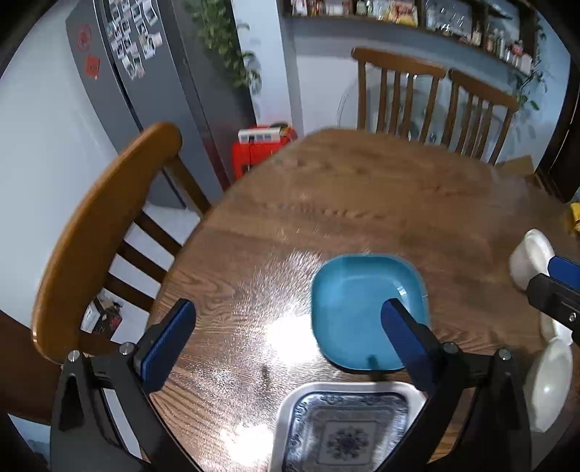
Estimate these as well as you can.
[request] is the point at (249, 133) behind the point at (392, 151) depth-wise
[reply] Yes.
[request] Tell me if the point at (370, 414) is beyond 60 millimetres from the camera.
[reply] Yes.
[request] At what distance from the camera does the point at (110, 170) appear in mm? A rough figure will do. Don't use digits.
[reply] Two hundred fifty-two millimetres.
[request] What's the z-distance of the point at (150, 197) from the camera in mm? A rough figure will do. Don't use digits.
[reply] One thousand four hundred millimetres.
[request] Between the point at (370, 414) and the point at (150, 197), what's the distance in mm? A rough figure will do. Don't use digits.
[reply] One thousand seven hundred thirty-nine millimetres.
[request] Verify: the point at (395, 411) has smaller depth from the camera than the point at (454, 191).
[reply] Yes.
